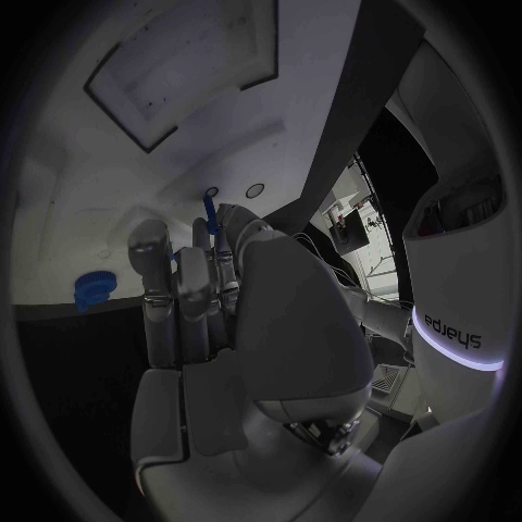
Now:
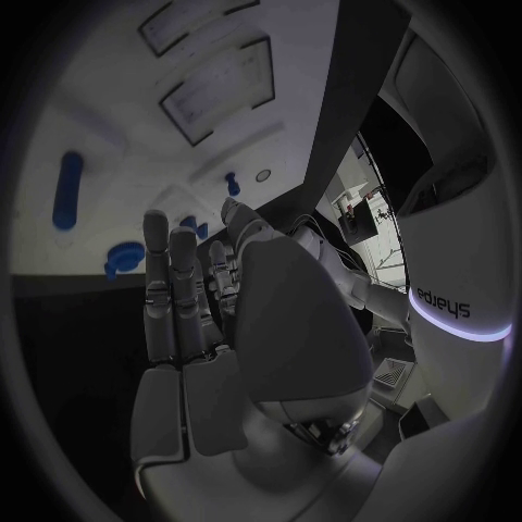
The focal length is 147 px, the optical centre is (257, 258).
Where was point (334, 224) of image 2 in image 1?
[325, 234]
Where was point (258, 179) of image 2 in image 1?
[248, 195]
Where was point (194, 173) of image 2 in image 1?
[163, 189]
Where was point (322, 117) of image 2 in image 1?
[329, 120]
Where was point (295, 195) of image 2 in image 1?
[290, 210]
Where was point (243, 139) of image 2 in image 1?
[228, 142]
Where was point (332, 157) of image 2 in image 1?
[333, 168]
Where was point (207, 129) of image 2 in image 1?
[168, 125]
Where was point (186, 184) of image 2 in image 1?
[155, 203]
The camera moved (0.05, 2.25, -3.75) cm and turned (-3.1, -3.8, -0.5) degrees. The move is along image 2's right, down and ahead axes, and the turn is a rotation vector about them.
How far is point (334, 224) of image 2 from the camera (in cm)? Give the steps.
Match in image 1: (325, 234)
Lens distortion: too large to triangulate
Depth ≈ 149.9 cm
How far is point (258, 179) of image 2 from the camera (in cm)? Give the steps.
Match in image 1: (248, 195)
Lens distortion: too large to triangulate
Depth ≈ 19.4 cm
